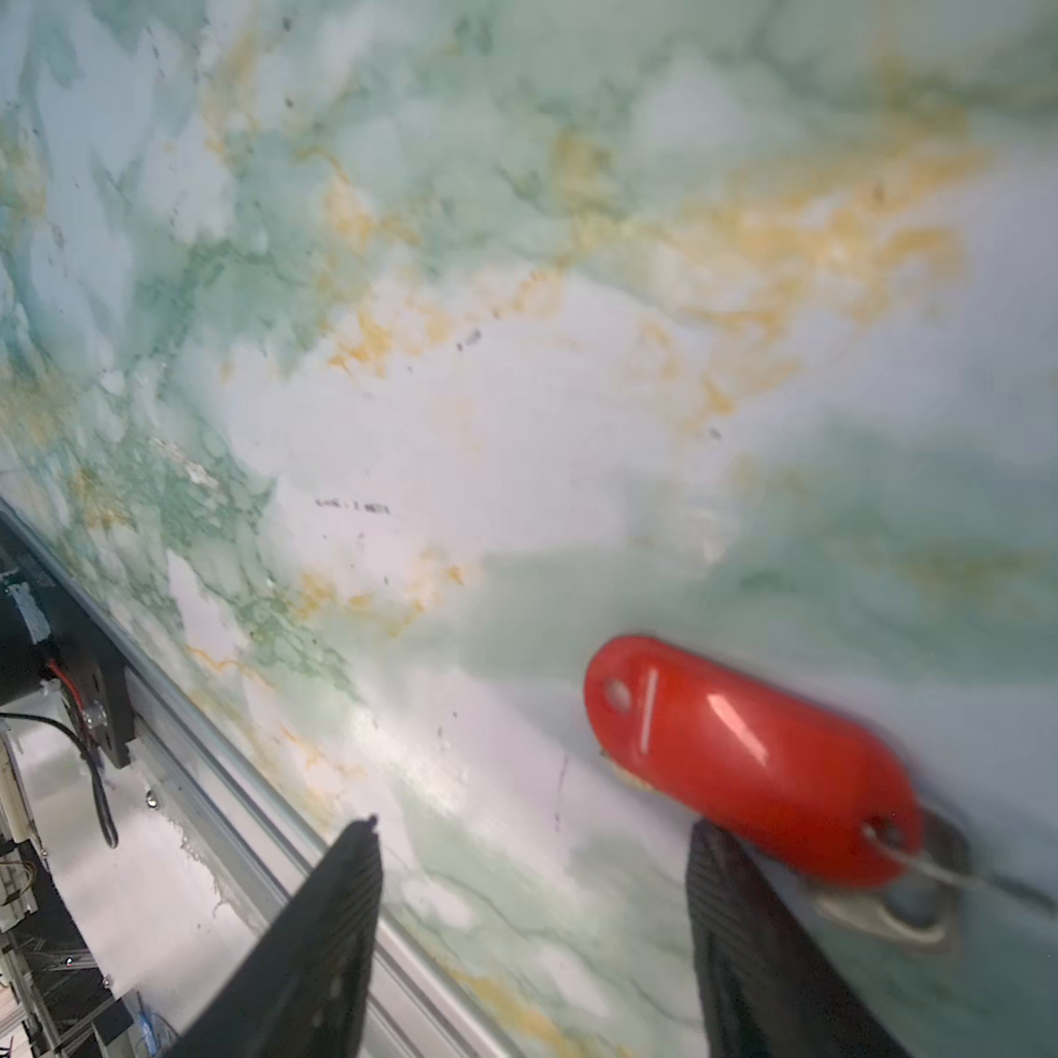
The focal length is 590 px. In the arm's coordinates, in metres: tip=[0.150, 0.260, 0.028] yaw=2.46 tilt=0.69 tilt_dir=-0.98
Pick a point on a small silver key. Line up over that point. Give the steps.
Small silver key: at (907, 902)
Spot straight below the gripper: (592, 781)
Error right in the picture ~ 0.049 m
Error up in the picture ~ 0.006 m (measured in the arm's xy plane; from this camera angle, the point appears below the landing spot)
Picture right, in the arm's axes = (cos(yaw), sin(yaw)) = (cos(2.46), sin(2.46)) = (-0.777, 0.630)
Picture up, in the arm's axes = (-sin(yaw), cos(yaw)) = (-0.630, -0.777)
Move = error right * picture right + error up * picture up = 0.049 * (-0.777, 0.630) + 0.006 * (-0.630, -0.777) = (-0.042, 0.026) m
Goal = tip + move = (0.150, 0.260) + (-0.042, 0.026) = (0.108, 0.286) m
Length of the move = sqrt((-0.042)**2 + 0.026**2) = 0.049 m
Lined up before moving (within 0.02 m)? 0.049 >= 0.02, so no
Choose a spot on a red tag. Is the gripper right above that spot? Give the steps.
Red tag: at (748, 750)
Spot straight below the gripper: (592, 781)
Error right in the picture ~ 0.029 m
Error up in the picture ~ 0.023 m
Picture right, in the arm's axes = (cos(yaw), sin(yaw)) = (cos(2.46), sin(2.46)) = (-0.777, 0.630)
Picture up, in the arm's axes = (-sin(yaw), cos(yaw)) = (-0.630, -0.777)
Move = error right * picture right + error up * picture up = 0.029 * (-0.777, 0.630) + 0.023 * (-0.630, -0.777) = (-0.037, 0.000) m
Goal = tip + move = (0.150, 0.260) + (-0.037, 0.000) = (0.113, 0.260) m
Length of the move = sqrt((-0.037)**2 + 0.000**2) = 0.037 m
Lined up (within 0.02 m)? 0.037 >= 0.02, so no
